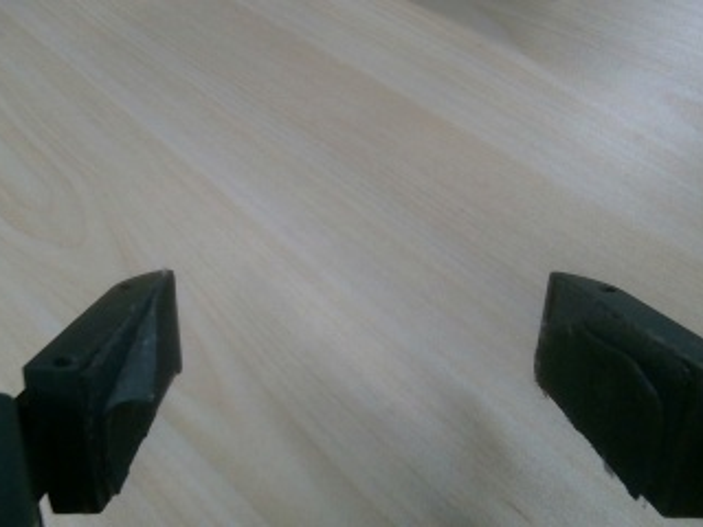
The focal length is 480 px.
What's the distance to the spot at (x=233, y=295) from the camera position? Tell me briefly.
14.4 centimetres or so.
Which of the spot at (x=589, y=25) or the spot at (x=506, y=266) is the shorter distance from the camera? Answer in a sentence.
The closer one is the spot at (x=506, y=266).
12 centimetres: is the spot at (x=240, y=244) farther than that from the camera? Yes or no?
Yes.
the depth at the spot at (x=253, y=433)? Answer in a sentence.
It's 12.3 centimetres away.
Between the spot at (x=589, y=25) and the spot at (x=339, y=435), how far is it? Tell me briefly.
Looks like 20.5 centimetres.
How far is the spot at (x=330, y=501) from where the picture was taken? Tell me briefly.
Maybe 11.6 centimetres.
